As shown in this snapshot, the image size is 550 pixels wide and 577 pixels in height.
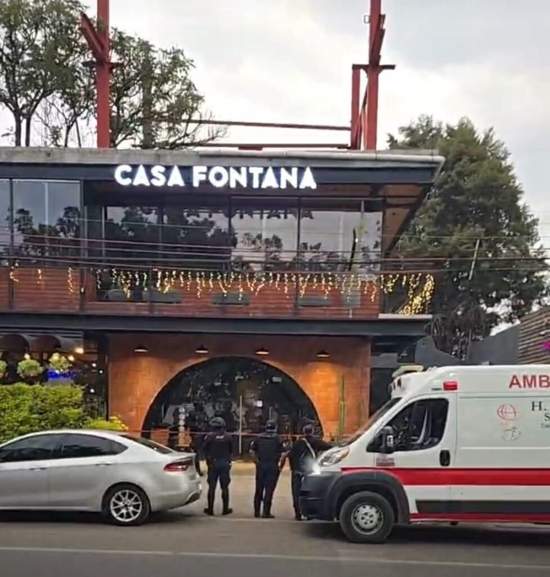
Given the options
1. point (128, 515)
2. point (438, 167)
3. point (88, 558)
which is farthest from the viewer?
point (438, 167)

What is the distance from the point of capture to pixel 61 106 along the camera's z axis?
3594cm

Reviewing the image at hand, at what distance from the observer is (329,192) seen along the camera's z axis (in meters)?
21.2

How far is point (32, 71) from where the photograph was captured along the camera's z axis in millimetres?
33125

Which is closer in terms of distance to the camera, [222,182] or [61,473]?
[61,473]

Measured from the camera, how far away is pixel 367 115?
76.7 feet

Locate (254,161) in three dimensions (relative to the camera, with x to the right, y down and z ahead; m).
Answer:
(-0.51, -3.20, 20.48)

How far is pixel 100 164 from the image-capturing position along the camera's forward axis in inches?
798

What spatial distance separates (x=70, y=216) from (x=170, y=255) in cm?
273

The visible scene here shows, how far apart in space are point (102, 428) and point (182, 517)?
4.24 meters

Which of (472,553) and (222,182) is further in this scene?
(222,182)

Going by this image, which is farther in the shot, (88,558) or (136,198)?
(136,198)

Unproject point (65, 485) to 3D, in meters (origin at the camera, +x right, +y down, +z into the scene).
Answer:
(-3.07, 2.88, 11.88)

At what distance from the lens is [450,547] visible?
34.7 ft

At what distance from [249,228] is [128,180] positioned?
3.48 metres

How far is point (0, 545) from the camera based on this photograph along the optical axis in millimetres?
10078

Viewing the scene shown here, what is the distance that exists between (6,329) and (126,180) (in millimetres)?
4785

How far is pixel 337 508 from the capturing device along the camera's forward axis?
10.8m

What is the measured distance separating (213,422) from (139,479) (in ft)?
7.00

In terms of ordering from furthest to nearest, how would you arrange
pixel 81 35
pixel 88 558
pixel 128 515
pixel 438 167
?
pixel 81 35
pixel 438 167
pixel 128 515
pixel 88 558

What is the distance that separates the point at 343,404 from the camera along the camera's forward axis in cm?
2136

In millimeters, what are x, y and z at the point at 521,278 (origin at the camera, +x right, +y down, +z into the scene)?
(12128, -513, 40094)

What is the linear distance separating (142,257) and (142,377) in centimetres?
314
